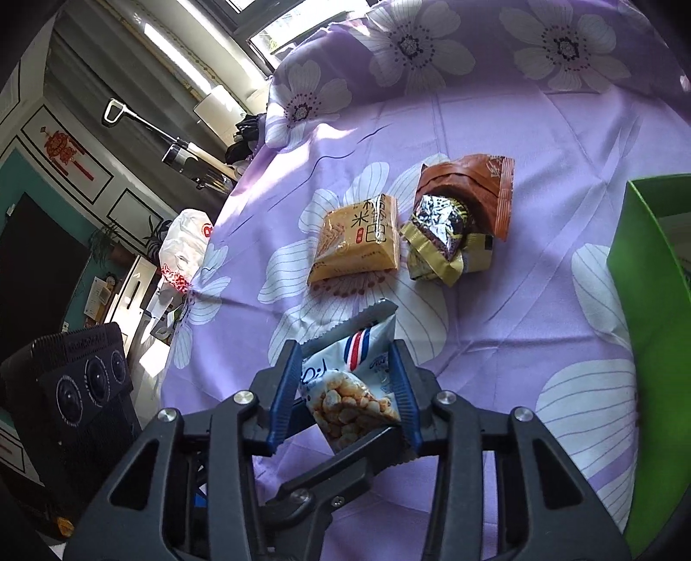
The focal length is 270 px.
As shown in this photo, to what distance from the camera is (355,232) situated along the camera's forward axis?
0.216 m

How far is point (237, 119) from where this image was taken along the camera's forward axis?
2.896 feet

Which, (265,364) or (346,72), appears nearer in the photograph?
(265,364)

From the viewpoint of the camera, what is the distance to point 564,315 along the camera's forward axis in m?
0.120

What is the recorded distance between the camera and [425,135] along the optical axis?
11.33 inches

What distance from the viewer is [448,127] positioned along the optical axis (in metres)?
0.275

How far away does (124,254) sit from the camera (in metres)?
1.508

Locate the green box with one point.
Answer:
[648, 302]

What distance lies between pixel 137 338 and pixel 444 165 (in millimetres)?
2165

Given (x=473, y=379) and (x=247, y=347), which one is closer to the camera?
(x=473, y=379)

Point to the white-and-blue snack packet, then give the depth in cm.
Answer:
[352, 389], 9.3 cm

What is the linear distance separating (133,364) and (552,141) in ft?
7.458

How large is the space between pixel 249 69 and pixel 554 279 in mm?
1410

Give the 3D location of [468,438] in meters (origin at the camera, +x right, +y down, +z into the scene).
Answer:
(0.033, 0.043, 0.057)

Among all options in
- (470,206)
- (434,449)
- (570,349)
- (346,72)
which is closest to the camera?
(434,449)

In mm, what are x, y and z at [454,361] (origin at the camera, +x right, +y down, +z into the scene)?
(66, 50, 149)

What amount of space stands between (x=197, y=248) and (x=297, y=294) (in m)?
0.605

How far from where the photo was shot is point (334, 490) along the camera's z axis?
0.067 meters

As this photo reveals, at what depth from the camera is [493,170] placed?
0.161m
